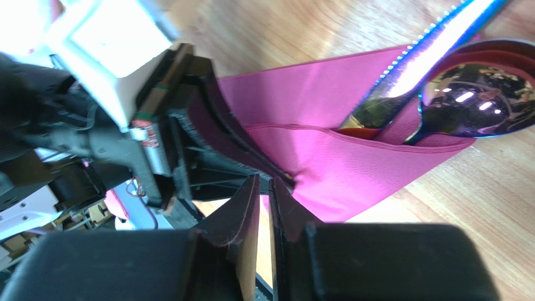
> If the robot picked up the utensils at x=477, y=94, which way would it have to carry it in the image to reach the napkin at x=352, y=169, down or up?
down
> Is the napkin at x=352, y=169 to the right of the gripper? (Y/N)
Y.
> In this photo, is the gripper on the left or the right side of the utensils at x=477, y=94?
left
